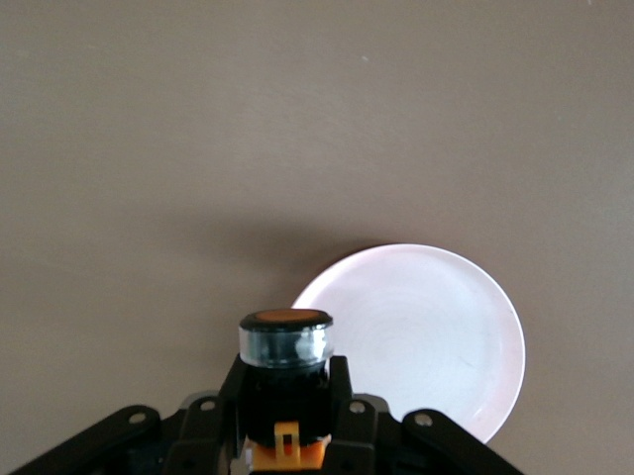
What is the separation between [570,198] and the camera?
28.4 centimetres

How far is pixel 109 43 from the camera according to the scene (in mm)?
268

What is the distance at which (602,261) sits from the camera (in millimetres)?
291

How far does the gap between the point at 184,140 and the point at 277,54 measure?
0.090 metres

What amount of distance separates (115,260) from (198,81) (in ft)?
0.484

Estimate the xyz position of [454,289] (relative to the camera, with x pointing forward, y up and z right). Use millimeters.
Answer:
(282, -37, 99)

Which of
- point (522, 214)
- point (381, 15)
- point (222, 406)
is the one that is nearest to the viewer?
point (222, 406)

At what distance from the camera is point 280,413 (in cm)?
13.0

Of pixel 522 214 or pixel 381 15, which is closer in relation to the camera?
pixel 381 15

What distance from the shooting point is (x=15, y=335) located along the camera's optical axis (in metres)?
0.299

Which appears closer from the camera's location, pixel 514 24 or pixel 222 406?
pixel 222 406

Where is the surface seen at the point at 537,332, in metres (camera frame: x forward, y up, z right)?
(0.299, -0.073, 0.171)

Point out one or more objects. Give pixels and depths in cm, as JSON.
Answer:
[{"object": "orange switch", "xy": [286, 382], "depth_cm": 13.4}]

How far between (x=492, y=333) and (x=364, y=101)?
0.196 meters

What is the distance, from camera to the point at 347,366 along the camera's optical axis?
147 millimetres

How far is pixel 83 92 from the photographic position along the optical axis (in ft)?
0.894

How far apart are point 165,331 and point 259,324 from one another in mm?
193

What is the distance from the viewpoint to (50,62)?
26.9cm
